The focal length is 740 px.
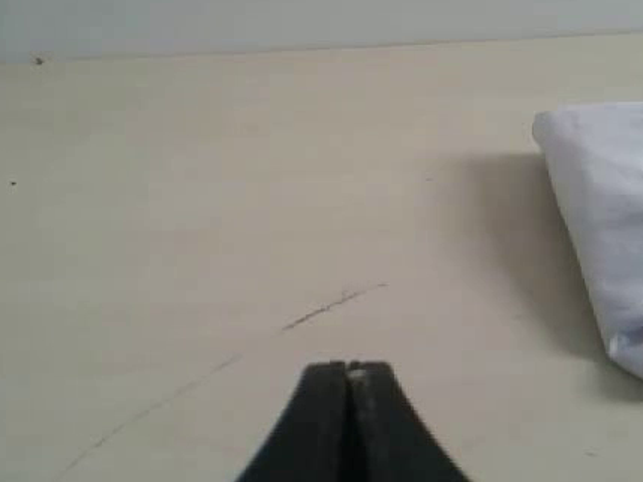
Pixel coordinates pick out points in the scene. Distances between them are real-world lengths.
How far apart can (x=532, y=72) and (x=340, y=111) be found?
0.17 m

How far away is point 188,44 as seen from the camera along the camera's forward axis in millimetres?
665

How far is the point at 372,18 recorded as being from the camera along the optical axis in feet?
2.16

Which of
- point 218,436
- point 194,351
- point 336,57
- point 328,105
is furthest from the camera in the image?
point 336,57

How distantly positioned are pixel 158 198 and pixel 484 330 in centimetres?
23.2

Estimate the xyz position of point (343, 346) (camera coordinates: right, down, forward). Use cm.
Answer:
(1.1, 5.2, 36.6)

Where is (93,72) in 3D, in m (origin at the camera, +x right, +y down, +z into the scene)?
(-0.199, -0.148, 0.649)

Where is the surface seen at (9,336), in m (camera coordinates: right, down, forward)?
(-0.161, 0.049, 0.388)

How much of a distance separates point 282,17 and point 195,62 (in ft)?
0.29

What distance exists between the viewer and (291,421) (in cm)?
9.6

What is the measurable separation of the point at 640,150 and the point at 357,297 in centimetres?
18.8

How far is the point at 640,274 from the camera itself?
365 mm

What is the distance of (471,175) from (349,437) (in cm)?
40.9

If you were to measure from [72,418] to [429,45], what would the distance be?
466 mm

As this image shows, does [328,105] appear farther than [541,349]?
Yes

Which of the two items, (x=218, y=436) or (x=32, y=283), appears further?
(x=32, y=283)

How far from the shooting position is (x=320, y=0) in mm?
645

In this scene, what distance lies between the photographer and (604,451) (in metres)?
0.31

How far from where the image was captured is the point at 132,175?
50.8 centimetres

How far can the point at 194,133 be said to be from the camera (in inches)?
21.75

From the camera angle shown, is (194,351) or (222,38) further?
(222,38)

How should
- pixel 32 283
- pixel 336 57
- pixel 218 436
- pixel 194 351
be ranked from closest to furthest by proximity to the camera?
pixel 218 436 → pixel 194 351 → pixel 32 283 → pixel 336 57

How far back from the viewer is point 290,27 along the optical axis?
0.66 m
